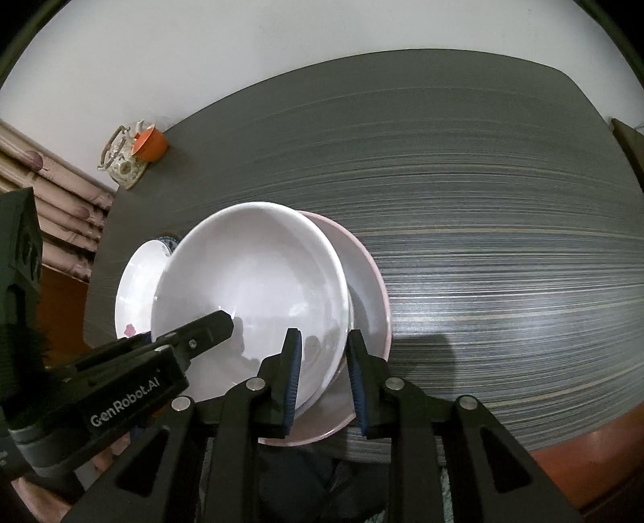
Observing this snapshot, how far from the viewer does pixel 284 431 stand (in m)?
0.066

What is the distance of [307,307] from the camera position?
0.523 ft

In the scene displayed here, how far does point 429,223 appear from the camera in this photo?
0.199 meters

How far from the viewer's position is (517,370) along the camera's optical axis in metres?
0.139

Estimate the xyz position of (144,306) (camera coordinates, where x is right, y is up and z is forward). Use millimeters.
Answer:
(-259, -49, 297)

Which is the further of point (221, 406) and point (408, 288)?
point (408, 288)

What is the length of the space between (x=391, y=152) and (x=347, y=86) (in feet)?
0.553

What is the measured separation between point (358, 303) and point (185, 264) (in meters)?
0.116

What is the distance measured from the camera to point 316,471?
18.2cm

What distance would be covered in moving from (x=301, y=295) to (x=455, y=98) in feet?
1.028

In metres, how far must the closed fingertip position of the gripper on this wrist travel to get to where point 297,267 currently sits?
0.049

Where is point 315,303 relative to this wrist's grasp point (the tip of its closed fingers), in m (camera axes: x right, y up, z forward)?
(-0.004, 0.018, 0.026)

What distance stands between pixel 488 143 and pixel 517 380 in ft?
0.776

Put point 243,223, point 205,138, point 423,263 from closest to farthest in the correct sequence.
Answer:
point 243,223, point 423,263, point 205,138

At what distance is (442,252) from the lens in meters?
0.188

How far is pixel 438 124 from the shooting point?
223 millimetres

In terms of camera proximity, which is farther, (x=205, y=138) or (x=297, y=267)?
(x=205, y=138)

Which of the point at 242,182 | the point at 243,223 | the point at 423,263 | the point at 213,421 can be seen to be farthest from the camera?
the point at 242,182

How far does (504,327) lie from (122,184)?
76.8 cm

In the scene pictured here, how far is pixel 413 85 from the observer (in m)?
0.253

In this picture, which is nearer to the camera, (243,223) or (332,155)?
(243,223)

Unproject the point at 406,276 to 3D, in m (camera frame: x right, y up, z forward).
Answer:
(0.070, -0.003, 0.191)

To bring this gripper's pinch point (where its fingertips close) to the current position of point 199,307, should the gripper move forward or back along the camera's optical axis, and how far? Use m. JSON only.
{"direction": "forward", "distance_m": 0.027}

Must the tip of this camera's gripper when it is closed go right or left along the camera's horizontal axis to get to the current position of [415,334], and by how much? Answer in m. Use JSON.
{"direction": "right", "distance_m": 0.072}

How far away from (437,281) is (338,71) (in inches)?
15.01

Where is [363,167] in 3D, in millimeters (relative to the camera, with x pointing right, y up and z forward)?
(45, 110, 238)

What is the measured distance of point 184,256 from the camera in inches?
5.58
